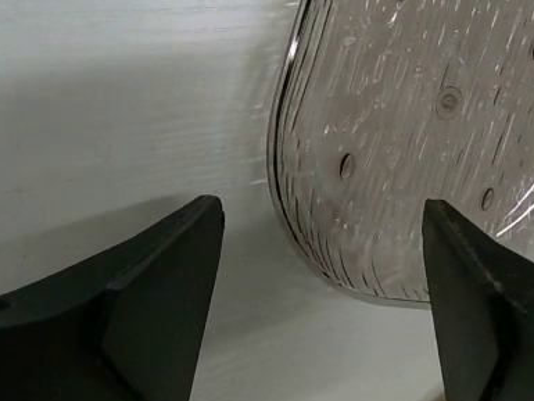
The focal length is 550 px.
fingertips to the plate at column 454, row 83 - 3.2 in
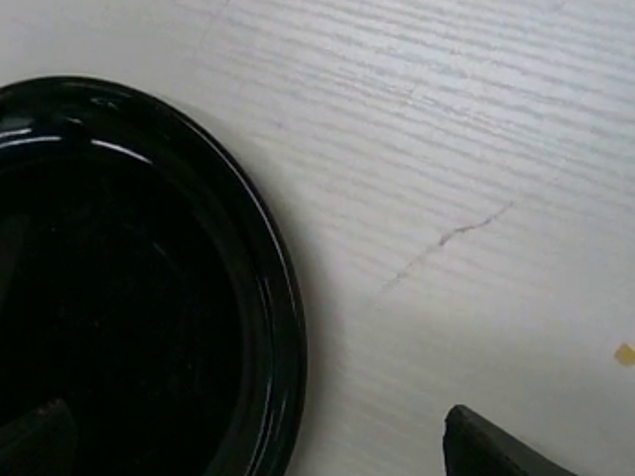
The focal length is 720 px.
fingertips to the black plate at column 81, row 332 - 3.6 in
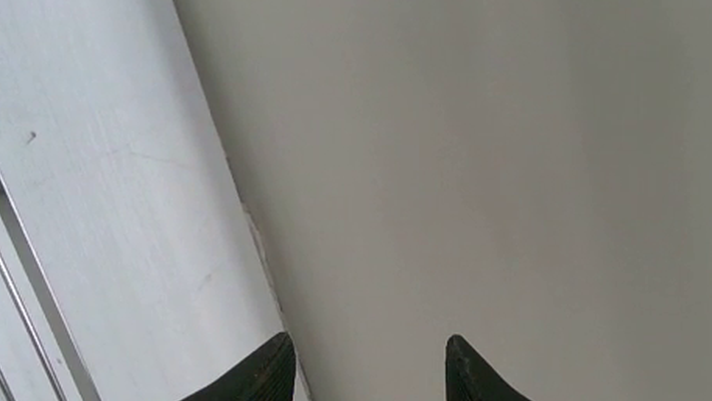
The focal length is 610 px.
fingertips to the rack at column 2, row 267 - 13.3 in
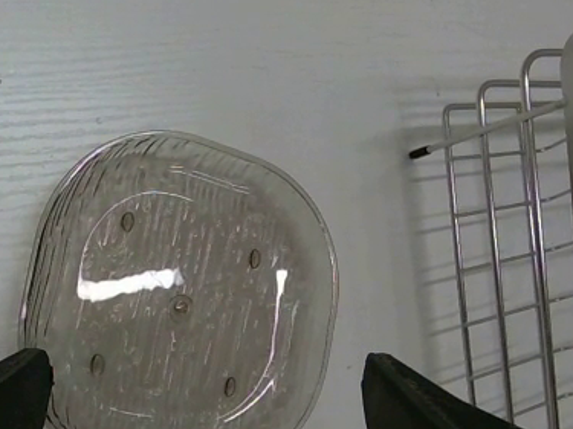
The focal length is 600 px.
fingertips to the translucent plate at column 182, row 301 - 4.9 in
